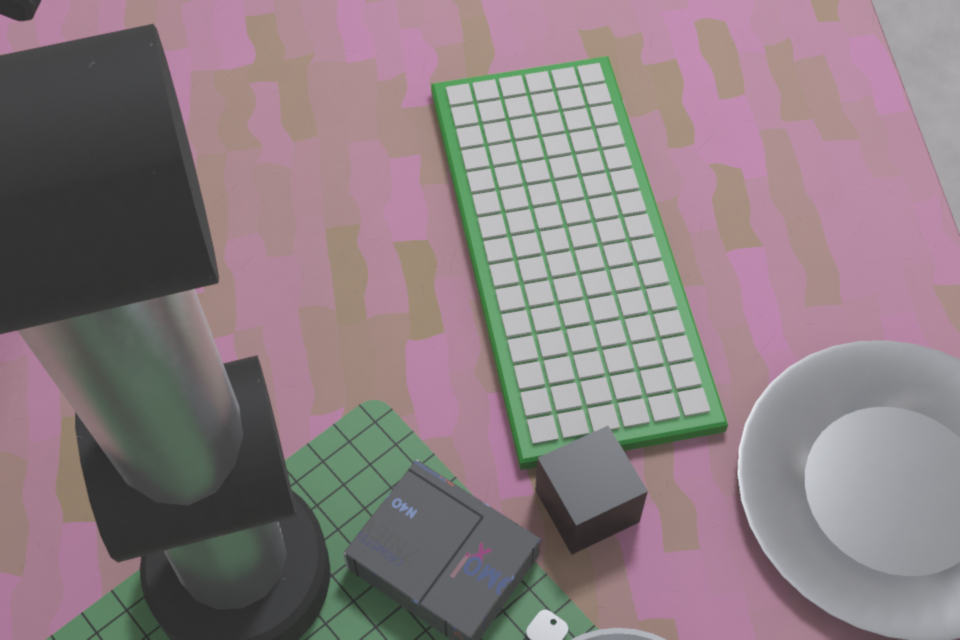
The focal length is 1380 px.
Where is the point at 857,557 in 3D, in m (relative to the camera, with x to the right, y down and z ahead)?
(0.221, 0.139, 0.809)

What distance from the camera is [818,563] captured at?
31.50 inches

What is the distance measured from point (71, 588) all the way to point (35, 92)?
49.2 centimetres

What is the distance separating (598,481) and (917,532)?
0.644 ft

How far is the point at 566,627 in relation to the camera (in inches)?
31.03

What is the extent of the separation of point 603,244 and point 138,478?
40.8 centimetres

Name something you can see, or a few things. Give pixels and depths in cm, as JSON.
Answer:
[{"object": "cube", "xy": [590, 489], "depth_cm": 78.5}]

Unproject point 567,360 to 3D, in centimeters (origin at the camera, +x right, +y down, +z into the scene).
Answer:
(5.5, 2.5, 86.1)

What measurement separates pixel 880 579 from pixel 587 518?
17.7cm

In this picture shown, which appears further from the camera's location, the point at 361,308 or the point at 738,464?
the point at 361,308

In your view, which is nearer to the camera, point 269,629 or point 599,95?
point 269,629

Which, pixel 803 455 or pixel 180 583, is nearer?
pixel 180 583

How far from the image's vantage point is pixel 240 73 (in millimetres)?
1001

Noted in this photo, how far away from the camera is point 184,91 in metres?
0.993

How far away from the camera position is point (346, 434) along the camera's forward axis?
0.854m

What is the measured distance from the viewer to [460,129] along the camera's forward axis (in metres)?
0.953

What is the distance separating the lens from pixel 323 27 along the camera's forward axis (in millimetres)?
1023

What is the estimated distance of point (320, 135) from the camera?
97.2cm
